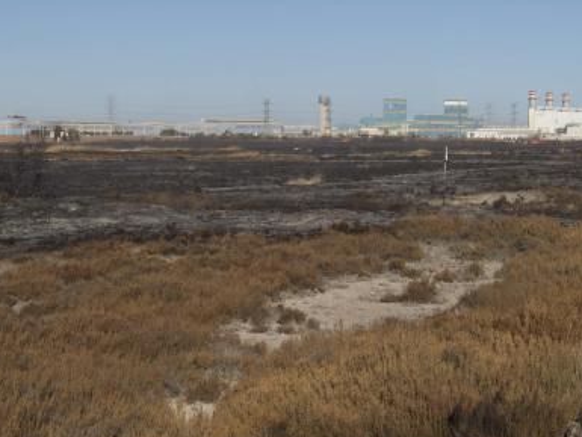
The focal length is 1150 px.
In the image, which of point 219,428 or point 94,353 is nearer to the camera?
point 219,428

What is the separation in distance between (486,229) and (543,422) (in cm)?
2493

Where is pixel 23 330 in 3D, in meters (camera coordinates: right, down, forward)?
(-3.85, 1.61, 16.46)

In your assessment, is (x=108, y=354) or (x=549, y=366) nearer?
(x=549, y=366)

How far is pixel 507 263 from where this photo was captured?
24.0 m

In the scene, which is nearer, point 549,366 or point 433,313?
point 549,366

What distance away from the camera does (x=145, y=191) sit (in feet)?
179

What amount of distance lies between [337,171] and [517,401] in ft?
235

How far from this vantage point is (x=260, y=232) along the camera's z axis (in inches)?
1398

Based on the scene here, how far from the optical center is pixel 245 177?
235ft

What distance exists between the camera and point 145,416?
423 inches

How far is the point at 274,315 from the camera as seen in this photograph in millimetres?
19136

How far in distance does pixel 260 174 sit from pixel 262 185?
12.8 metres

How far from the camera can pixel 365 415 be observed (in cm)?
896

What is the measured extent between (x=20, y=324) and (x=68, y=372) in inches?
167

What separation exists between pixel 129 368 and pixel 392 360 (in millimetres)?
3733

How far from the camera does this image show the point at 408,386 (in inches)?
382

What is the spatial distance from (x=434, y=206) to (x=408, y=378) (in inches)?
1407

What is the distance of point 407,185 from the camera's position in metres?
62.0

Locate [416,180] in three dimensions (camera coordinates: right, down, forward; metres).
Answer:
(7.31, -2.16, 67.21)

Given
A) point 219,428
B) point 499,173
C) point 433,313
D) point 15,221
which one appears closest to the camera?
point 219,428

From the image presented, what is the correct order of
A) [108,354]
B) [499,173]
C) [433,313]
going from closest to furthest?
1. [108,354]
2. [433,313]
3. [499,173]

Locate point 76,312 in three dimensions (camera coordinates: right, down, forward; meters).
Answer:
(-3.42, 1.50, 18.25)
